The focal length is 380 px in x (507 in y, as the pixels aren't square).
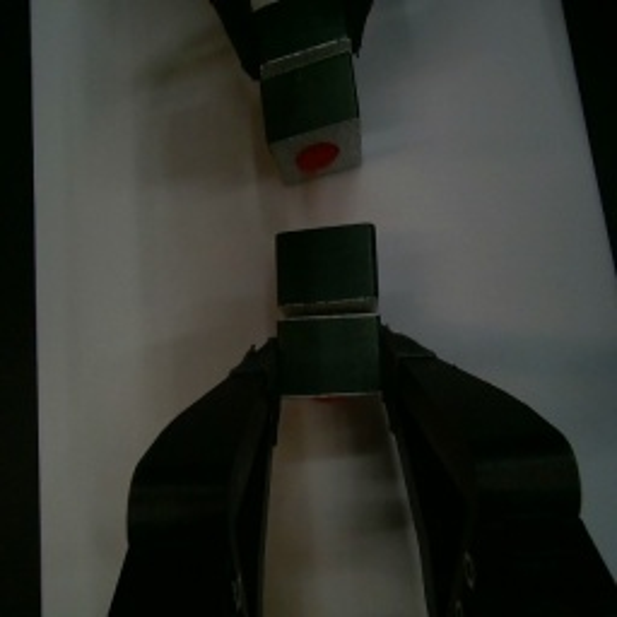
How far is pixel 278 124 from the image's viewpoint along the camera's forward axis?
5.39 inches

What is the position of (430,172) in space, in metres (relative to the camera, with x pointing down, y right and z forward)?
(-0.044, 0.052, 0.161)

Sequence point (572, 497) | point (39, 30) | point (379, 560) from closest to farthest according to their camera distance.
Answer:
point (572, 497) → point (379, 560) → point (39, 30)

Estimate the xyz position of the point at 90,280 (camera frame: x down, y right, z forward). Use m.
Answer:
(-0.011, -0.106, 0.182)

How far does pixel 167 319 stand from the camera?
0.172m

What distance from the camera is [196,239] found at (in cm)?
17.6

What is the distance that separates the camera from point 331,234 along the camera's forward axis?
13.0cm

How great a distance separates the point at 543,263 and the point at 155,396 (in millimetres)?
167

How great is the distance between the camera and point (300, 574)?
0.144m

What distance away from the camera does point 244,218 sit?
0.173 meters

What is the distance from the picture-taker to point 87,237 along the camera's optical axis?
0.612 ft

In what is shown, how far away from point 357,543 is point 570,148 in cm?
14.6

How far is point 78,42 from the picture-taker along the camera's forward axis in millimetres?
208

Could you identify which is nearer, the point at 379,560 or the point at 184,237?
the point at 379,560

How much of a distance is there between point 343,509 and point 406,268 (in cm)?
7.6

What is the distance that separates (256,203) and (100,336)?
87mm

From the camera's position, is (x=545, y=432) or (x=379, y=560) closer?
(x=545, y=432)

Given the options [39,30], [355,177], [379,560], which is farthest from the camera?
[39,30]

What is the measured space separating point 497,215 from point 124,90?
18.9 cm

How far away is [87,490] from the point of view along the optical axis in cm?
16.6

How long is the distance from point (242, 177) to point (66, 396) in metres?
0.112

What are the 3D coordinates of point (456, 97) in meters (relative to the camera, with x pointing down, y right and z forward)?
(-0.070, 0.065, 0.165)

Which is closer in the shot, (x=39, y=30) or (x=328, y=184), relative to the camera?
(x=328, y=184)
